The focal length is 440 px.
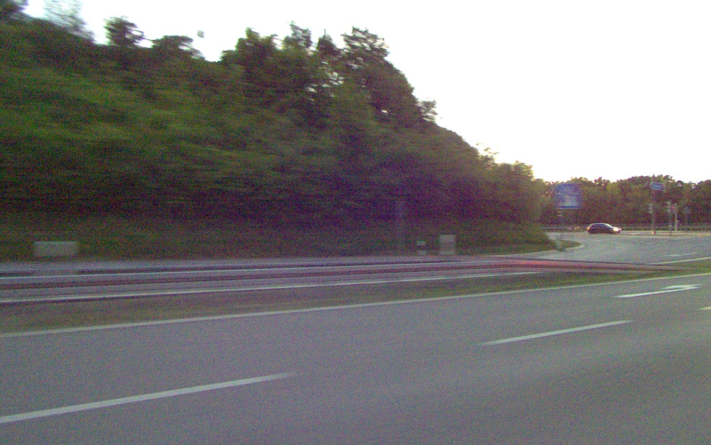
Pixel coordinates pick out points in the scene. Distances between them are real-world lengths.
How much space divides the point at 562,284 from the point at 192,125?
20.6 metres

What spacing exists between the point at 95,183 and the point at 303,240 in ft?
32.1

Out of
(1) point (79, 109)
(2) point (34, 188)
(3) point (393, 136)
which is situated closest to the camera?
(2) point (34, 188)

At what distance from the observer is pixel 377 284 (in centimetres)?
1196

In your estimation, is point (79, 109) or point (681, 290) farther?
point (79, 109)

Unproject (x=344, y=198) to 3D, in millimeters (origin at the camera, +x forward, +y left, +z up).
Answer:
(26610, 643, 1387)

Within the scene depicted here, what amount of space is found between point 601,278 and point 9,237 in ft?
72.7

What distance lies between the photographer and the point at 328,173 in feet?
83.6

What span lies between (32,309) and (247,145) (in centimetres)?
1842

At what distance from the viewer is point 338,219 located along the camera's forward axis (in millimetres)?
25506

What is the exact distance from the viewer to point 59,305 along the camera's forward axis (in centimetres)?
858

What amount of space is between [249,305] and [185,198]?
45.3 feet

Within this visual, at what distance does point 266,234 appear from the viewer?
74.6ft

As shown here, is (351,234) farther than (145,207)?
Yes

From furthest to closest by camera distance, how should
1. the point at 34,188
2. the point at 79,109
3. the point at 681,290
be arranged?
the point at 79,109, the point at 34,188, the point at 681,290

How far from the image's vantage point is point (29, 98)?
2137cm

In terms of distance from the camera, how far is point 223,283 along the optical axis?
28.5 ft

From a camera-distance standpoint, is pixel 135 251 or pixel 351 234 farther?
pixel 351 234

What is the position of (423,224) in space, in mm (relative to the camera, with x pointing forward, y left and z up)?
(28330, -4472, -118)

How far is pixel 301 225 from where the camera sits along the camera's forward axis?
79.8 ft

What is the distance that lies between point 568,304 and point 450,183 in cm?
1993

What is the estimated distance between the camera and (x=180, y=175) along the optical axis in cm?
2155

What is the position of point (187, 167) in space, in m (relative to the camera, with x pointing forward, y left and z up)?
(21.95, 8.32, 2.63)
